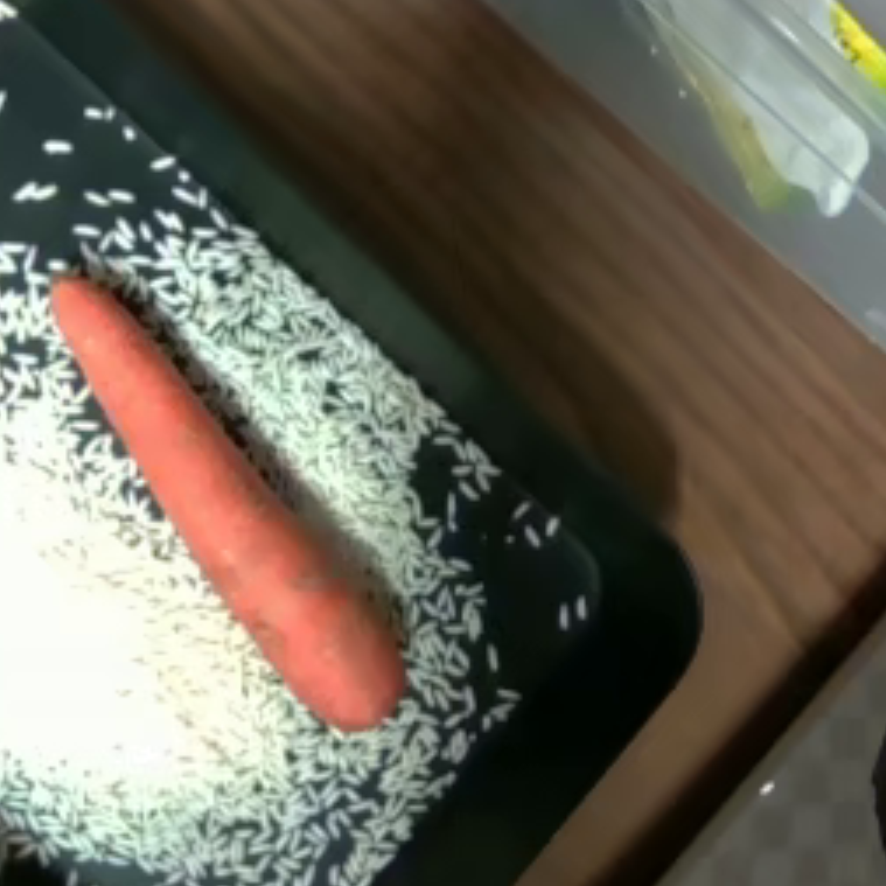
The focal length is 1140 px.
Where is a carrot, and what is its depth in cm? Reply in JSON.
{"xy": [288, 590], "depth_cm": 27.7}
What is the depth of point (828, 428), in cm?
34.1
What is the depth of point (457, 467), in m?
0.315
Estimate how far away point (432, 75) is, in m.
0.317
